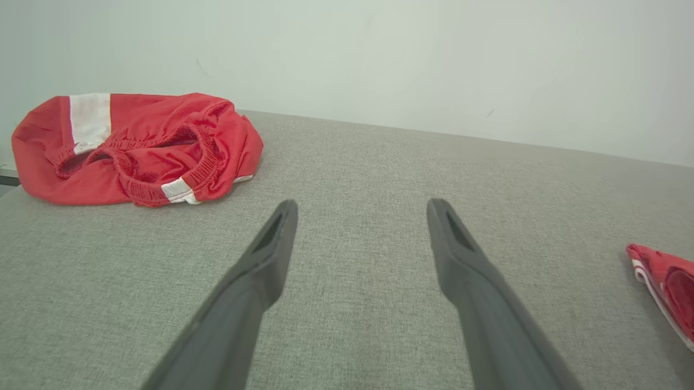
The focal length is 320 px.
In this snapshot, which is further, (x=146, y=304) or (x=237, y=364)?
(x=146, y=304)

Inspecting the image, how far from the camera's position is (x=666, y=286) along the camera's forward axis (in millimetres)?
211

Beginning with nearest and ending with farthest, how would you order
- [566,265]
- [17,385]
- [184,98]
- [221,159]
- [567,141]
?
[17,385], [566,265], [221,159], [184,98], [567,141]

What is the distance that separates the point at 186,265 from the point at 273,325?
0.082 meters

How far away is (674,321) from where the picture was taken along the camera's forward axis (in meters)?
0.207

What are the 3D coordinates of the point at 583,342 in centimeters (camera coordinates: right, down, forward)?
(15.8, 9.9, 19.8)

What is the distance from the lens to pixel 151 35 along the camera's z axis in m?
0.599

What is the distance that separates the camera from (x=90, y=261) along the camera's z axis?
0.225 m

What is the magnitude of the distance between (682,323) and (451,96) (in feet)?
1.671

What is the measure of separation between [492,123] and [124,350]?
67.1 cm

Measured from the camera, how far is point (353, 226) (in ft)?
0.871

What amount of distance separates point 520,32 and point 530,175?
0.342 m

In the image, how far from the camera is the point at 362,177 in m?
0.327

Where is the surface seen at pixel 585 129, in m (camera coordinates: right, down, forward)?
(0.496, -0.137, 0.628)

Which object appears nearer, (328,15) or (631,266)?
(631,266)

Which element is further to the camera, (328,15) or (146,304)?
(328,15)

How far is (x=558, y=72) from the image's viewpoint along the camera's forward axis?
57.9 centimetres

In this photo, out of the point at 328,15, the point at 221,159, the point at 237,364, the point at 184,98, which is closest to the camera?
the point at 237,364

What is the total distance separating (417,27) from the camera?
0.563 meters

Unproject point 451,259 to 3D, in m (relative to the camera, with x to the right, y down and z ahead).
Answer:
(0.028, 0.017, 0.083)

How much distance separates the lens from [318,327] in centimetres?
19.7

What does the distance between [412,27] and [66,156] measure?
0.537 m

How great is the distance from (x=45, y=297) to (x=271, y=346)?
0.506 feet
